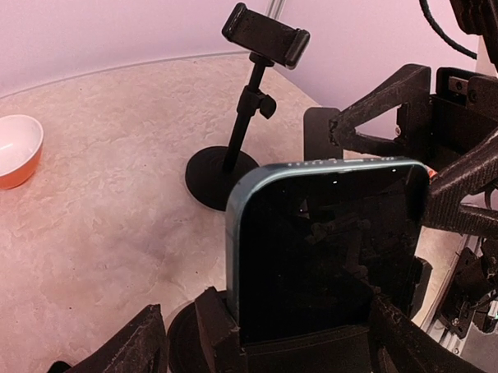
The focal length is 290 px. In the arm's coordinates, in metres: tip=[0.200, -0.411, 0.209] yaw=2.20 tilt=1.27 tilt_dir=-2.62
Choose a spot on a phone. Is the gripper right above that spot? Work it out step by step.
Phone: pixel (324, 232)
Where the gripper would land: (267, 319)
Offset right in the picture ≈ 0.003 m
Offset up in the picture ≈ 0.010 m
Picture right, in the arm's axes = (cos(yaw), sin(yaw)) = (cos(2.20), sin(2.20)) = (-0.589, 0.808)
Picture up, in the arm's axes = (-sin(yaw), cos(yaw)) = (-0.808, -0.589)
Move = offset right · picture right + offset up · picture up = 0.003 · (-0.589, 0.808) + 0.010 · (-0.808, -0.589) = (-0.010, -0.003) m
New position = tip + move = (0.200, -0.411) + (-0.010, -0.003) = (0.190, -0.414) m
Distance to move = √((-0.010)² + (-0.003)²) = 0.010 m
Lined up (within 0.02 m)? 0.010 < 0.02, so yes
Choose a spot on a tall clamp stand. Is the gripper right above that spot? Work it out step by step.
Tall clamp stand: pixel (214, 169)
Where the gripper would land: (267, 319)
Offset right in the picture ≈ -0.011 m
Offset up in the picture ≈ 0.264 m
Picture right, in the arm's axes = (cos(yaw), sin(yaw)) = (cos(2.20), sin(2.20)) = (-0.589, 0.808)
Picture up, in the arm's axes = (-sin(yaw), cos(yaw)) = (-0.808, -0.589)
Move = offset right · picture right + offset up · picture up = -0.011 · (-0.589, 0.808) + 0.264 · (-0.808, -0.589) = (-0.207, -0.164) m
New position = tip + move = (0.200, -0.411) + (-0.207, -0.164) = (-0.007, -0.575) m
Distance to move = √((-0.207)² + (-0.164)²) = 0.264 m
Lined up (within 0.02 m)? 0.264 ≥ 0.02, so no
